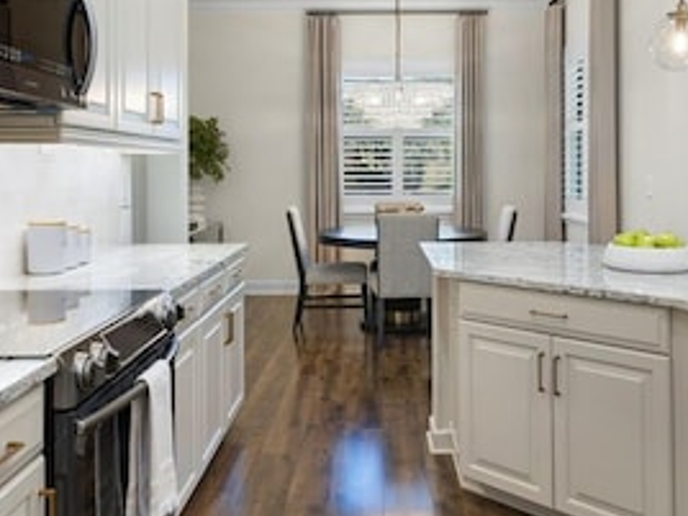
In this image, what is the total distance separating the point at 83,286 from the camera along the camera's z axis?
2.49 meters

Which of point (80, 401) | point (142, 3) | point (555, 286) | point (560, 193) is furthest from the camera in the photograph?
point (560, 193)

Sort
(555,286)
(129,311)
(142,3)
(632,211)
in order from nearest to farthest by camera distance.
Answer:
(129,311), (555,286), (142,3), (632,211)

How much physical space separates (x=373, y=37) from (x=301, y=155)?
1.41 metres

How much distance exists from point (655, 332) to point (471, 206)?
15.9 ft

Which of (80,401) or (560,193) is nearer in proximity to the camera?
(80,401)

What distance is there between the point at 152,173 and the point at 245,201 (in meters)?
3.13

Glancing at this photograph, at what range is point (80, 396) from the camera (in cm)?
161

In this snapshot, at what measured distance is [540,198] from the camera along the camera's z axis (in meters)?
7.21

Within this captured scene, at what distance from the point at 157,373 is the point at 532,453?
139cm

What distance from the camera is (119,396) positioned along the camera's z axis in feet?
5.92

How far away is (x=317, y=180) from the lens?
7.07 m

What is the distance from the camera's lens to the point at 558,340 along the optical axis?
2505 millimetres

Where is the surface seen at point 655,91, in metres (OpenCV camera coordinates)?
(1.88, -1.01, 4.07)

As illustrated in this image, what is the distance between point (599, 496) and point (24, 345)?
6.11 feet

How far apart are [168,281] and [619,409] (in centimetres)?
158

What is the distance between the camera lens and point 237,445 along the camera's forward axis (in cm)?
355

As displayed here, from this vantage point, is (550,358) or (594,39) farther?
(594,39)

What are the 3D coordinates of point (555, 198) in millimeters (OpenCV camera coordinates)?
(1959, -565, 6398)

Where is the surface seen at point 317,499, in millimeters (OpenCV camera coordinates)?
(-93, 933, 2985)

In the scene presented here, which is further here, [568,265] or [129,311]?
[568,265]

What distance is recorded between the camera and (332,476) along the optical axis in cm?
319

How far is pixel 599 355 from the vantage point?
94.3 inches
